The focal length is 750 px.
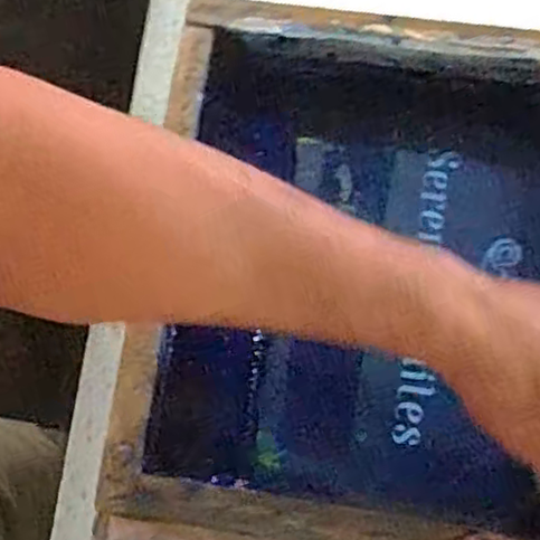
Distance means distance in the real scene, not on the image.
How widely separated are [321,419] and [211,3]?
276 millimetres

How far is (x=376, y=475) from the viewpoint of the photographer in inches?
17.92

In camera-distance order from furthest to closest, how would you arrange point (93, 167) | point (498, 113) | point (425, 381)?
point (498, 113), point (425, 381), point (93, 167)

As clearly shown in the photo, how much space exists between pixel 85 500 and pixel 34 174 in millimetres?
261

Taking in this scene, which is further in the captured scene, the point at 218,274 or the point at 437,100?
the point at 437,100

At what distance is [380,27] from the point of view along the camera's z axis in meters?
0.504

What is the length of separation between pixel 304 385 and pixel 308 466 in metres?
0.051

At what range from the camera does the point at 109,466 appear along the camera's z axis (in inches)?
16.31

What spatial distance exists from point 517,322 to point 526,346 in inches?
0.47

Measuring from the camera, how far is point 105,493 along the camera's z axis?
41.1cm

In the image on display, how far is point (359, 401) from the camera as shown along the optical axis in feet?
1.553

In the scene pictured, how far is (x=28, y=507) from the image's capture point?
2.242 ft

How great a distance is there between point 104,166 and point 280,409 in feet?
0.735

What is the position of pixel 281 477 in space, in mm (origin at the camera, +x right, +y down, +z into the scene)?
(7, 128, 453)

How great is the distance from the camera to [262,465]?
0.454 m

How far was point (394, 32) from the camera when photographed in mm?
502

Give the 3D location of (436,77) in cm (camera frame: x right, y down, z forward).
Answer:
(10.9, -12.5, 52.3)

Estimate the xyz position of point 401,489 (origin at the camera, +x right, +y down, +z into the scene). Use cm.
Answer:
(8.1, 13.4, 45.1)

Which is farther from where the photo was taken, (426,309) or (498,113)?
(498,113)

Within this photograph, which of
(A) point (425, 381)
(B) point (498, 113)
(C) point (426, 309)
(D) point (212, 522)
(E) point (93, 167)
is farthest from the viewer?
(B) point (498, 113)

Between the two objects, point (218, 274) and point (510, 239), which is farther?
point (510, 239)

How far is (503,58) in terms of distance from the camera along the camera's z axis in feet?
1.652

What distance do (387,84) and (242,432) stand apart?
0.251m
